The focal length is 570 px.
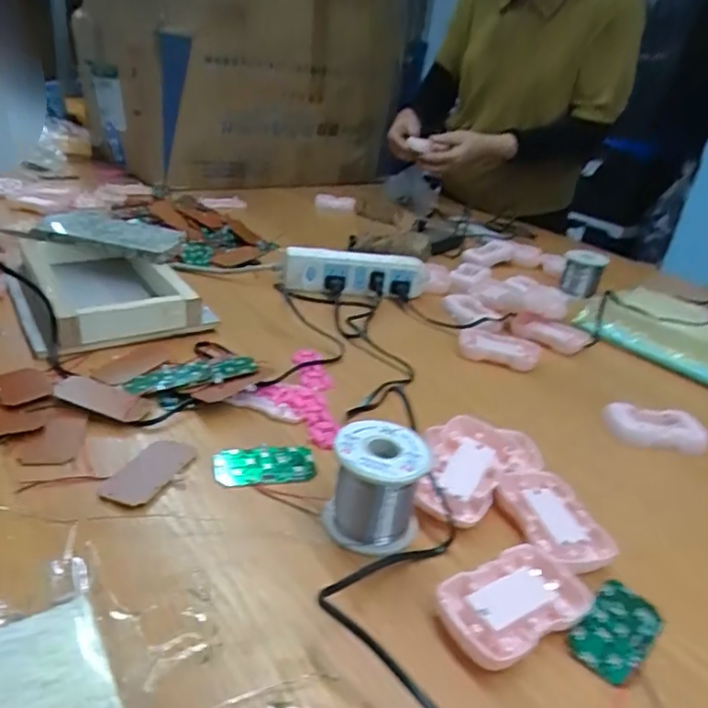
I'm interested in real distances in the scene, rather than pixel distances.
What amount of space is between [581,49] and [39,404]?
111.5 cm

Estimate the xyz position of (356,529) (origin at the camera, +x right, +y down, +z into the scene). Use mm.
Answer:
(2, 117, 381)

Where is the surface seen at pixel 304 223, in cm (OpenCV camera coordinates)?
(-10.1, -27.0, 118.3)

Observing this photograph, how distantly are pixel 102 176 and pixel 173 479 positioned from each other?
1090 mm

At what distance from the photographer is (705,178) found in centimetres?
213.7

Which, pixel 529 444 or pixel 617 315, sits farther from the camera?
pixel 617 315

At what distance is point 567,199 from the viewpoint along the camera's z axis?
53.00 inches

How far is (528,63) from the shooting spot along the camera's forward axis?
3.652ft

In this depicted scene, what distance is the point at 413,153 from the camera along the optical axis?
1291 millimetres

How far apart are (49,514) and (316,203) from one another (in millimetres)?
964

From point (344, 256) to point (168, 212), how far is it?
0.309 metres

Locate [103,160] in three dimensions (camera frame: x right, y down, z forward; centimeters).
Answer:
(-56.8, -43.9, 129.9)

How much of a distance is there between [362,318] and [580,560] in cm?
41.2

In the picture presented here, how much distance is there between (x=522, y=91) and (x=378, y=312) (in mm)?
707

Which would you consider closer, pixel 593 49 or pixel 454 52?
pixel 593 49

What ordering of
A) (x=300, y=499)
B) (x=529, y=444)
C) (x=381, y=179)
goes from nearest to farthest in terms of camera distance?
(x=300, y=499) → (x=529, y=444) → (x=381, y=179)

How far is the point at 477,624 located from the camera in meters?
0.318

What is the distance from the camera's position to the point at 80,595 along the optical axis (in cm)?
31.3

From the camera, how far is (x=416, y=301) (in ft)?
2.643

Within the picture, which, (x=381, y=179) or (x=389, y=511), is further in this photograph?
(x=381, y=179)

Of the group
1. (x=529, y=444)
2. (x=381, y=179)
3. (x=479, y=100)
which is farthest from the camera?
(x=381, y=179)

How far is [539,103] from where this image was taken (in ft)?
3.876

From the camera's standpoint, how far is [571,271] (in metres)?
0.889
